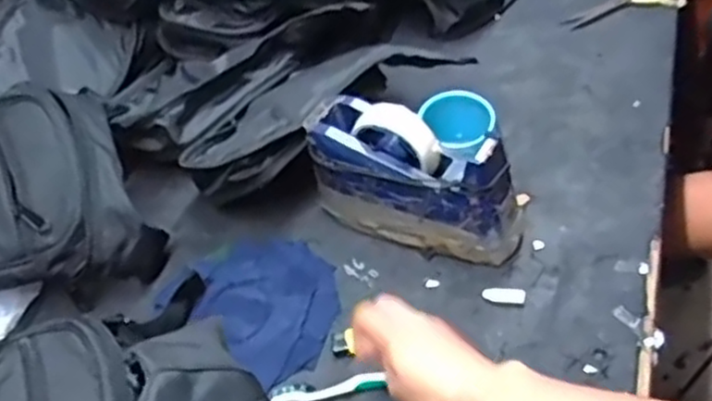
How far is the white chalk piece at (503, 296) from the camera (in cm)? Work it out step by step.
Opposite edges: (481, 295), (526, 297)
Actual span ≈ 4.1 cm
Apparent span = √((526 - 481)² + (297 - 295)²) = 45 px
Focal length ≈ 710 px
Depth = focal length · actual span / apparent span = 710 · 4.1 / 45 = 64.7 cm
